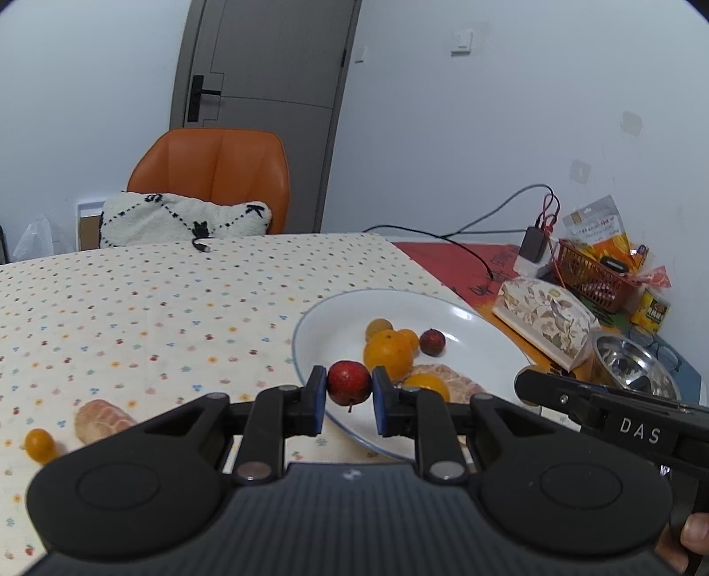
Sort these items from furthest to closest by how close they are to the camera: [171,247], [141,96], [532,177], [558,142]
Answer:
[141,96] → [532,177] → [558,142] → [171,247]

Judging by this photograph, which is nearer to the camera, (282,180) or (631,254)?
(631,254)

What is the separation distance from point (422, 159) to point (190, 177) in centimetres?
80.2

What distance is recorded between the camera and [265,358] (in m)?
0.269

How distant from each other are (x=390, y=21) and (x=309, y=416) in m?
1.655

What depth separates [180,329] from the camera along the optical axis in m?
0.276

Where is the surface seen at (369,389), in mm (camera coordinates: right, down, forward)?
(8, 40, 139)

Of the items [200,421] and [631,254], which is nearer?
[200,421]

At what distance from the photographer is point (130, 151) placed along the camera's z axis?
118.2 cm

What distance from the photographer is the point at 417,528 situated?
0.044 metres

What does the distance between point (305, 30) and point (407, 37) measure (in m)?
0.568

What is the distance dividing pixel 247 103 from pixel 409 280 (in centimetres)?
140.1

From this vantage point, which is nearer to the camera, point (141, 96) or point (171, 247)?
point (171, 247)

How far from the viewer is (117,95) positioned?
1003 mm

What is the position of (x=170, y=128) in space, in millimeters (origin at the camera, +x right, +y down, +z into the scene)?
(-839, -780, 1225)

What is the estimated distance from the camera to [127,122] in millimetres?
1103

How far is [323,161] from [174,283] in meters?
1.540

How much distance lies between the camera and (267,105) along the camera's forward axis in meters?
1.398

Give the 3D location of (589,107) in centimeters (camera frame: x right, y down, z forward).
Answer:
(59.4, -47.1, 55.8)

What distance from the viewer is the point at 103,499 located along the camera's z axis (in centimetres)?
4.0

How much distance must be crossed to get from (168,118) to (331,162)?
0.907 m

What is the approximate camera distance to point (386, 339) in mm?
253

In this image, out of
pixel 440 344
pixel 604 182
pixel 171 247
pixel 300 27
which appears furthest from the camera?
pixel 300 27
